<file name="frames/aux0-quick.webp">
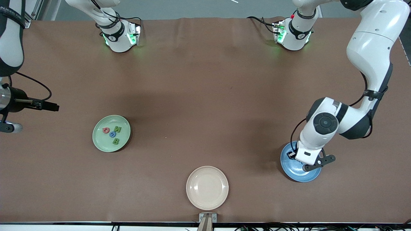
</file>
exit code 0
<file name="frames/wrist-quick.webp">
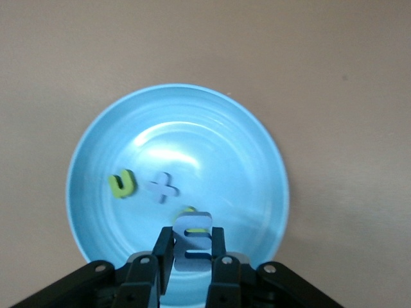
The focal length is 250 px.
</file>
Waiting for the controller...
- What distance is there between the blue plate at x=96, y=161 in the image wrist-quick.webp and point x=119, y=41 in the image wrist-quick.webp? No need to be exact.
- 0.13 metres
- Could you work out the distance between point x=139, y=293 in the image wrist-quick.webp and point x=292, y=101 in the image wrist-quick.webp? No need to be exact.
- 0.21 metres
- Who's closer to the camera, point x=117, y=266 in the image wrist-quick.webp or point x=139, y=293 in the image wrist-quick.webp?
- Point x=139, y=293 in the image wrist-quick.webp
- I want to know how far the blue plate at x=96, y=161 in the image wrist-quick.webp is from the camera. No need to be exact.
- 0.24 metres
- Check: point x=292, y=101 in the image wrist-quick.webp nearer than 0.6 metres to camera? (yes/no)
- Yes
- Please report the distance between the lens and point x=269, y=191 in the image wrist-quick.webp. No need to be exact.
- 0.22 metres
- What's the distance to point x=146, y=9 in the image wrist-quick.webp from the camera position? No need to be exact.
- 0.25 metres
